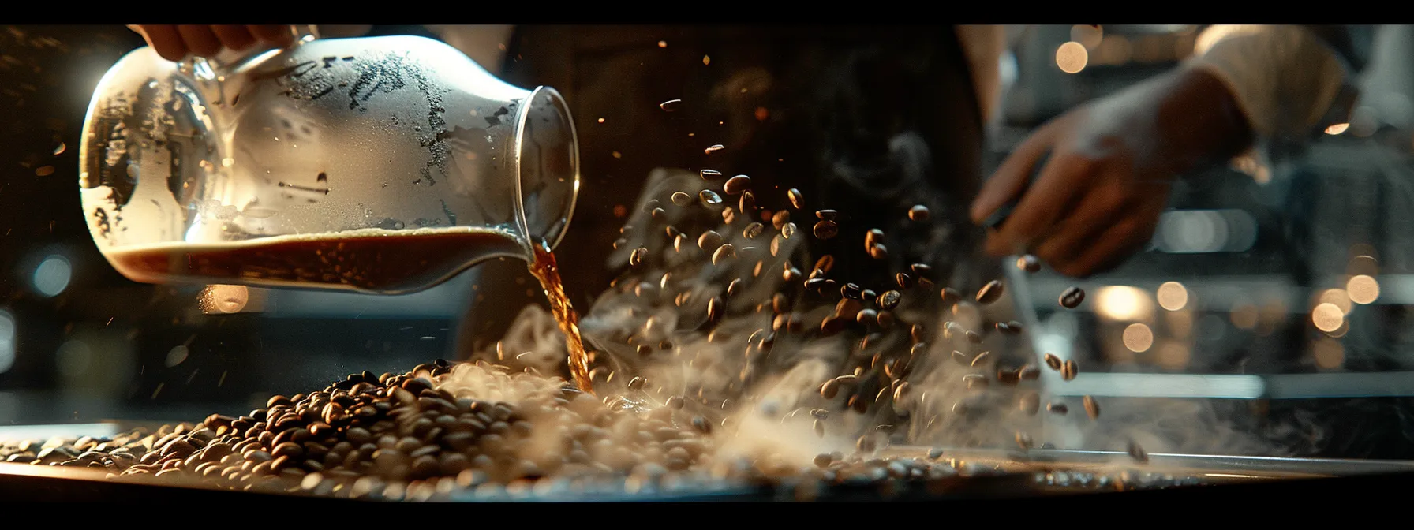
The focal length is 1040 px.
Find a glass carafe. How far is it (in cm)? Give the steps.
Location: (321, 164)
Edge pixels: (80, 169), (576, 164)
Size in pixels = √((576 - 80)² + (169 - 164)²) = 496 px
Real size ≈ 22.0 cm
Distance = focal length × real size / size in pixels = 1040 × 22.0 / 496 = 46.1 cm
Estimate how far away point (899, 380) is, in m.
0.597
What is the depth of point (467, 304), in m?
0.643
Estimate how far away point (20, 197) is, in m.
0.552
